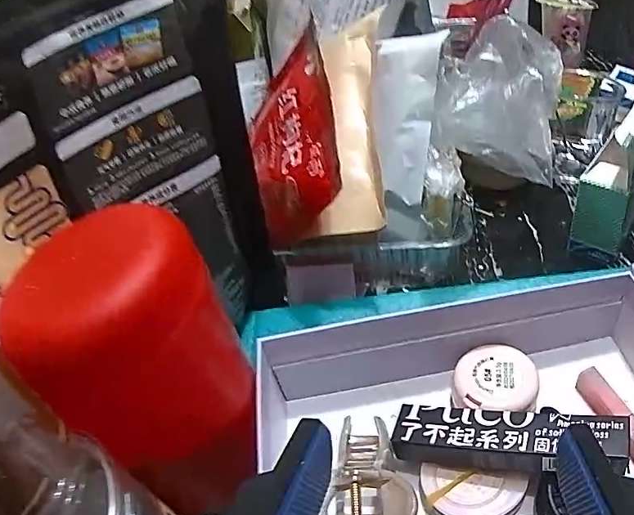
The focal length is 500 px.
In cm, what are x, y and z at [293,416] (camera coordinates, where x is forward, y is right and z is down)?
(29.1, -1.7, 9.4)

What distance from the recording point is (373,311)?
0.341 m

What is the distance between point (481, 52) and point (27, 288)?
0.363 metres

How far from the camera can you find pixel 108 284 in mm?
181

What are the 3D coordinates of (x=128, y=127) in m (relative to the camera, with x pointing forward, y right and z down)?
(0.259, -0.107, -0.071)

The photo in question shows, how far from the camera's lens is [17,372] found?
15.5cm

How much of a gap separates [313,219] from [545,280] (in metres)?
0.171

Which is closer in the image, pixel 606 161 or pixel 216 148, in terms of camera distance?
pixel 216 148

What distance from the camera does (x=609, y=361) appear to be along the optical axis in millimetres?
270

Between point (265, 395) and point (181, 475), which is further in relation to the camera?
point (265, 395)

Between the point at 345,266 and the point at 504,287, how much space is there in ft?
0.372

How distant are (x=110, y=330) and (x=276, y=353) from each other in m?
0.120

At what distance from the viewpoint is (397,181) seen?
35.1 cm

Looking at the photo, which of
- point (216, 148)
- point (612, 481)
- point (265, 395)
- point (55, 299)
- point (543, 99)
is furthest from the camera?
point (543, 99)

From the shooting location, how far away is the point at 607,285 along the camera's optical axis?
26.0 centimetres

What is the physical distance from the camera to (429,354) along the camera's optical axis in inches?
11.11

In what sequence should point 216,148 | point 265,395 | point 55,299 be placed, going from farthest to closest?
1. point 216,148
2. point 265,395
3. point 55,299

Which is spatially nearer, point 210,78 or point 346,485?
point 346,485

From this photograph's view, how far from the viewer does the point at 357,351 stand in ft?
0.914

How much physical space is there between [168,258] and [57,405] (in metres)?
0.073

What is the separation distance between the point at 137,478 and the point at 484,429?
0.165 m

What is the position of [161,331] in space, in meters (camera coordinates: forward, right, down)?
(0.187, -0.061, 0.027)

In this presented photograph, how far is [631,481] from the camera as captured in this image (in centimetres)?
7.7
